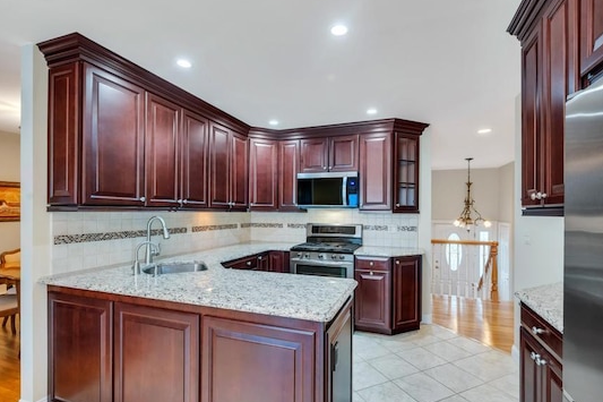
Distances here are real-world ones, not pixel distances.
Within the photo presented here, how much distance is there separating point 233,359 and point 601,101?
178 centimetres

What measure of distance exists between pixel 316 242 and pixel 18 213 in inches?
181

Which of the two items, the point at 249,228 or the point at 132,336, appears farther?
the point at 249,228

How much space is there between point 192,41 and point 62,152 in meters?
1.14

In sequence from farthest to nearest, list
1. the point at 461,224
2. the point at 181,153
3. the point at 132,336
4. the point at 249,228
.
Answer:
the point at 461,224 → the point at 249,228 → the point at 181,153 → the point at 132,336

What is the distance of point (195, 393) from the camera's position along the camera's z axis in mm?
1746

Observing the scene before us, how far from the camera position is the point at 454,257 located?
6.78 metres

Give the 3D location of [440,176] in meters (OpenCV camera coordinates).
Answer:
(3.66, -0.65, 8.59)

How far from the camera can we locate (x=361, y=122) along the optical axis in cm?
403

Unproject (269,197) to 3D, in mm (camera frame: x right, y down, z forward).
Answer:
(-433, -42, 4480)

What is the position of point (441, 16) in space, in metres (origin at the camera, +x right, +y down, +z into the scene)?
(0.78, -1.03, 1.84)

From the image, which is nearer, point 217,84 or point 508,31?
point 508,31

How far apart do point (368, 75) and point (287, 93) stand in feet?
2.64

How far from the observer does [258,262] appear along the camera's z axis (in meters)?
4.02

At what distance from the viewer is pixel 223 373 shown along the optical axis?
1.68 m

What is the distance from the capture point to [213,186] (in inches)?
141

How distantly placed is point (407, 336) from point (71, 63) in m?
3.95

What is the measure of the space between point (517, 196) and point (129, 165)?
11.4 feet

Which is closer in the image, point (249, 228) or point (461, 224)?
point (249, 228)

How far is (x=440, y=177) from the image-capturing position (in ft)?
28.2

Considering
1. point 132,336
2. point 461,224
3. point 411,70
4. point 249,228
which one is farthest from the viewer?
point 461,224

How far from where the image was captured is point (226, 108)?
3600mm

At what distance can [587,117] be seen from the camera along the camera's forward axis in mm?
979
